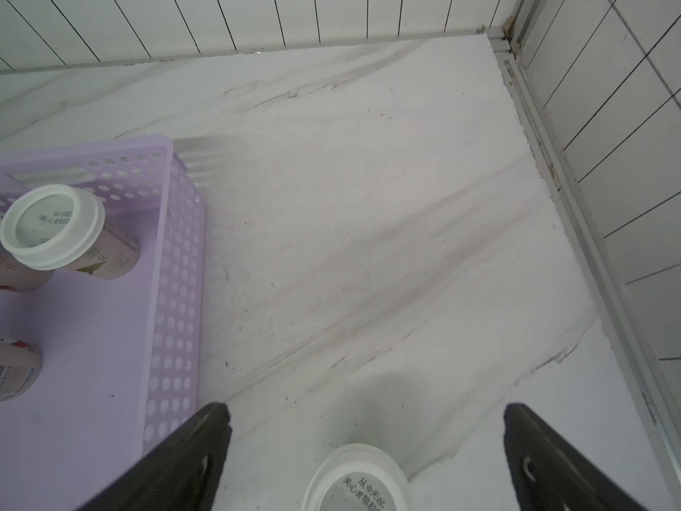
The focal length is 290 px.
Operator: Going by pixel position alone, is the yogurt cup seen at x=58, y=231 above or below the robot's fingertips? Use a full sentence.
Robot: The yogurt cup seen at x=58, y=231 appears above the robot's fingertips in the photo.
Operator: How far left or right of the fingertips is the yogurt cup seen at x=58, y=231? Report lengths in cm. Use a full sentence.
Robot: The lateral move that lines the hand up with the yogurt cup seen at x=58, y=231 is 26.5cm to the left.
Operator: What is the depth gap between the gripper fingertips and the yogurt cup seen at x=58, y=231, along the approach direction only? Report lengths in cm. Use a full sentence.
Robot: Along the gripper's pointing direction, the yogurt cup seen at x=58, y=231 lies ahead of the fingertips by 16.2cm.
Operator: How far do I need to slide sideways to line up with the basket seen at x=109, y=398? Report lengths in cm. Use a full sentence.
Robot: The lateral move that lines the hand up with the basket is 23.5cm to the left.
